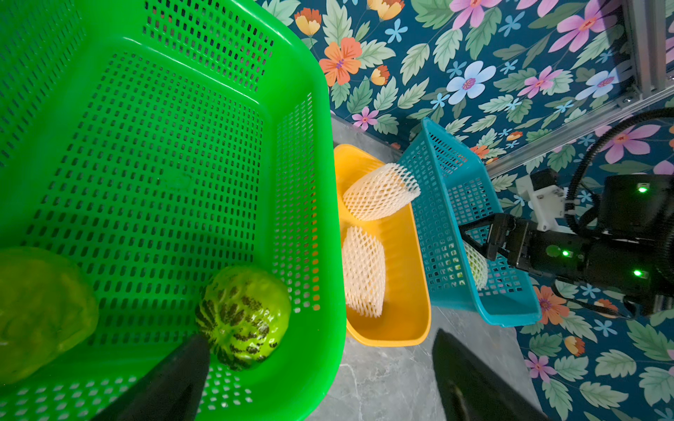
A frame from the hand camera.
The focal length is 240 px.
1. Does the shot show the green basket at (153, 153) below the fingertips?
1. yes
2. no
2.
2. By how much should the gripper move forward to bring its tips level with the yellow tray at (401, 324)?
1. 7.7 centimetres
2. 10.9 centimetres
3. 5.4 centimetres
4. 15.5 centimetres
4.
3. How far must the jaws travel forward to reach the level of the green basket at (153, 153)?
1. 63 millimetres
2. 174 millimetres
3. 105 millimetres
2.
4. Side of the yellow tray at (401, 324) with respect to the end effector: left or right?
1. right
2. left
1.
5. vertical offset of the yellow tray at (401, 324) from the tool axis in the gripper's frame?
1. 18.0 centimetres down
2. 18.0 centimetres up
1.
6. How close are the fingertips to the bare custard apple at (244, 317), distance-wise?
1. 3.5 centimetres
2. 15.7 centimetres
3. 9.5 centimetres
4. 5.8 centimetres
3.
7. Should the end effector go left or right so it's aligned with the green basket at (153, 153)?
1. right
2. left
2.
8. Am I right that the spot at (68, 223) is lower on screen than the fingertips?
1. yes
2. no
2.
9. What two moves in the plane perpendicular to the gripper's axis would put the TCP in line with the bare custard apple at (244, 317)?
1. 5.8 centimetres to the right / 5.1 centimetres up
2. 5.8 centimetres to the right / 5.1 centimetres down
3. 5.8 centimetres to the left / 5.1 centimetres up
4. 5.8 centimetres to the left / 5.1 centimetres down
4.
